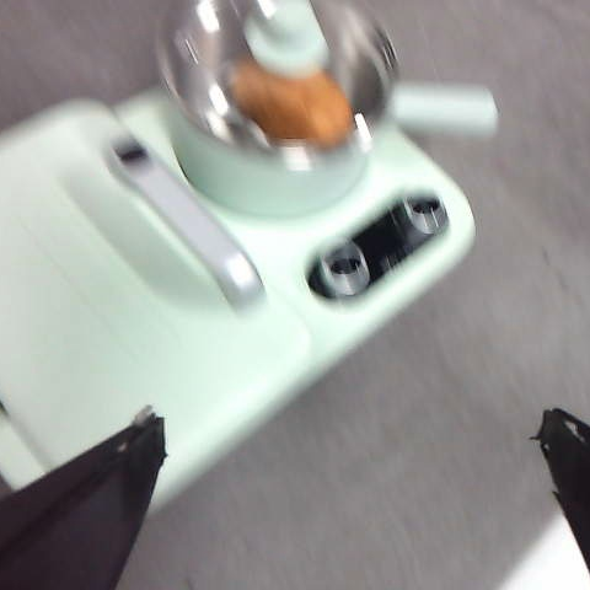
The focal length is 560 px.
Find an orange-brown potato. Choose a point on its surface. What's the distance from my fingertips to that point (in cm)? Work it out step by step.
Where the fingertips would meet: at (359, 429), depth: about 12.3 cm
Orange-brown potato: at (309, 110), depth: about 36.8 cm
Forward = object depth - fingertip depth = 36.8 - 12.3 = 24.5 cm
Right of the fingertips: about -3.1 cm
Down from the fingertips: about -15.2 cm
Straight-line distance = sqrt(forward^2 + right^2 + down^2) = sqrt(24.5^2 + (-3.1)^2 + (-15.2)^2) = 29.0 cm
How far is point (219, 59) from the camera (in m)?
0.369
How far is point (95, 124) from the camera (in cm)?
38.8
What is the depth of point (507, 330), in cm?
48.6
